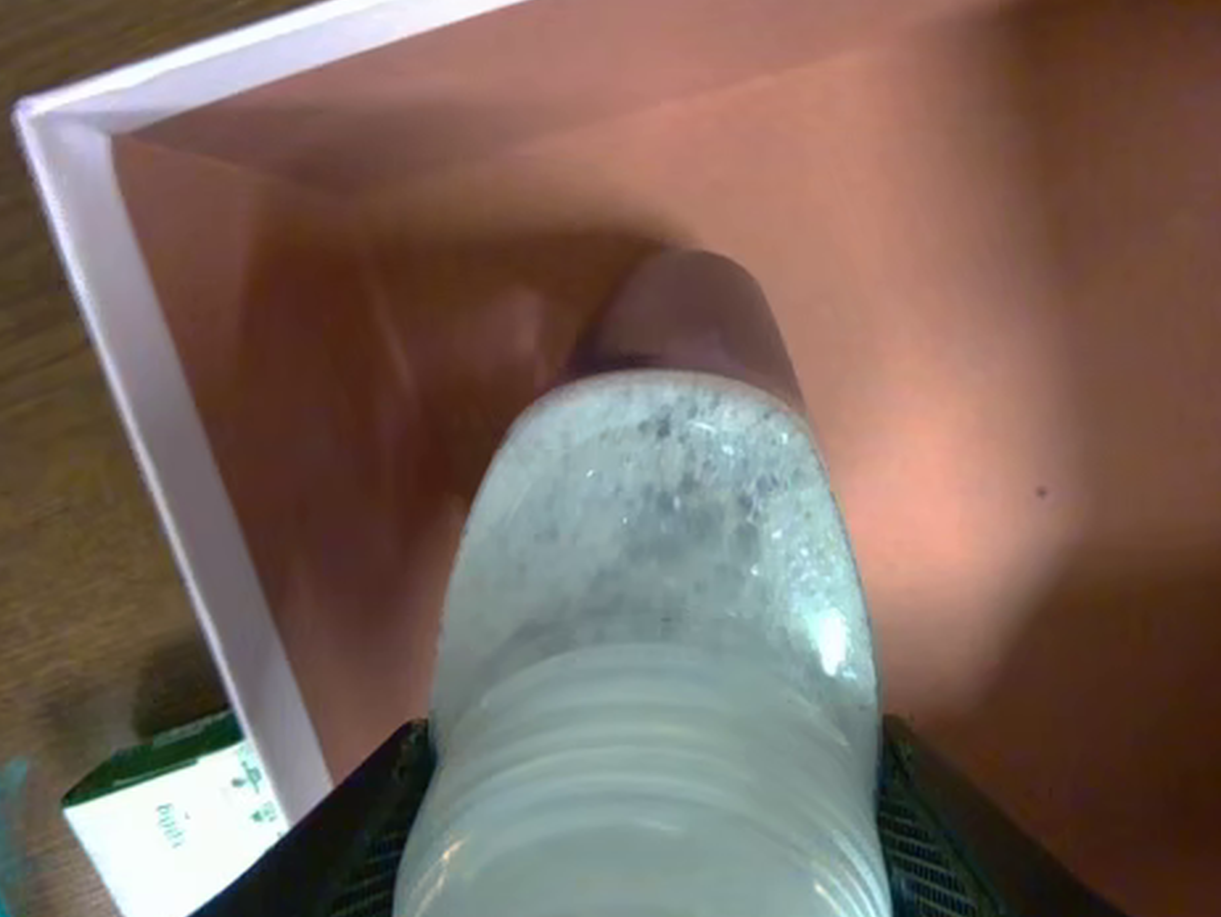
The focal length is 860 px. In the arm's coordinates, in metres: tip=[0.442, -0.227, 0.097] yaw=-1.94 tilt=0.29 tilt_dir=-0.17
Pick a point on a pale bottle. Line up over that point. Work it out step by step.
Pale bottle: at (648, 593)
Spot straight below the gripper: (690, 532)
Gap right in the image ≈ 0.000 m
Gap up in the image ≈ 0.023 m, after correcting for the viewing angle (in raw pixels, the point is below the landing spot)
Image right, in the arm's axes = (cos(yaw), sin(yaw)) = (cos(-1.94), sin(-1.94)) = (-0.361, -0.933)
Image up, in the arm's axes = (-sin(yaw), cos(yaw)) = (0.933, -0.361)
Move = gap right × image right + gap up × image up = 0.000 × (-0.361, -0.933) + 0.023 × (0.933, -0.361) = (0.021, -0.008) m
Target = tip + move = (0.442, -0.227) + (0.021, -0.008) = (0.463, -0.235) m
Length of the move = √(0.021² + (-0.008)²) = 0.022 m
Lined up before the move (within 0.02 m)? 0.022 ≥ 0.02, so no
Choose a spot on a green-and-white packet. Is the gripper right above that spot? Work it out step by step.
Green-and-white packet: at (173, 817)
Spot straight below the gripper: (690, 532)
Gap right in the image ≈ -0.112 m
Gap up in the image ≈ -0.060 m
Image right, in the arm's axes = (cos(yaw), sin(yaw)) = (cos(-1.94), sin(-1.94)) = (-0.361, -0.933)
Image up, in the arm's axes = (-sin(yaw), cos(yaw)) = (0.933, -0.361)
Move = gap right × image right + gap up × image up = -0.112 × (-0.361, -0.933) + (-0.060) × (0.933, -0.361) = (-0.016, 0.126) m
Target = tip + move = (0.442, -0.227) + (-0.016, 0.126) = (0.426, -0.101) m
Length of the move = √((-0.016)² + 0.126²) = 0.127 m
Lined up (within 0.02 m)? 0.127 ≥ 0.02, so no
